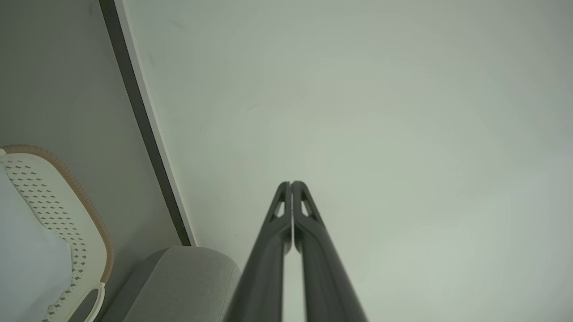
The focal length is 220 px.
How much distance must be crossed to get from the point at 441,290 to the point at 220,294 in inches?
43.16

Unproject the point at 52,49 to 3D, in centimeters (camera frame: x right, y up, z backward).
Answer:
(-48.2, 24.8, -41.9)

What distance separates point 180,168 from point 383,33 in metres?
0.74

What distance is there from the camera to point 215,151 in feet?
2.38

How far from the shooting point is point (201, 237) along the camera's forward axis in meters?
0.94

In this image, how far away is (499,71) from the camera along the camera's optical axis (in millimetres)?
561

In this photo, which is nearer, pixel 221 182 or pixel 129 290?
pixel 129 290

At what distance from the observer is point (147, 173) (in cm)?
73.9

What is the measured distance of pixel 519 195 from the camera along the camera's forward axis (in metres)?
0.75

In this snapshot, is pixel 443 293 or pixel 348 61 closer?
pixel 348 61

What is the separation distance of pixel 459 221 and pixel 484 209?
0.306 feet

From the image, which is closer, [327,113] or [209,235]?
[327,113]

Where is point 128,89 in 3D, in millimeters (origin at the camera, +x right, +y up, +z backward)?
(-465, 236, -628)

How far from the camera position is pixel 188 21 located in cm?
54.0

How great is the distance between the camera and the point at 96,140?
1.767 ft

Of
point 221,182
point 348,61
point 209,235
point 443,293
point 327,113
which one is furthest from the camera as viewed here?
point 443,293

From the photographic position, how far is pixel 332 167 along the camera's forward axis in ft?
2.42

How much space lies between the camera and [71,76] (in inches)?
18.29

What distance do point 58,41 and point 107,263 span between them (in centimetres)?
47.4

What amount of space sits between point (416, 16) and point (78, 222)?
0.85 meters

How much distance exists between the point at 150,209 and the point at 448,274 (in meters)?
1.30

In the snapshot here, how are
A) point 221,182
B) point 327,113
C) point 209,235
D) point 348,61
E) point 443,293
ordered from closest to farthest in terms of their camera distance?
1. point 348,61
2. point 327,113
3. point 221,182
4. point 209,235
5. point 443,293

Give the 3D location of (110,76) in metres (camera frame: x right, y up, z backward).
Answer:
(-0.474, 0.251, -0.570)
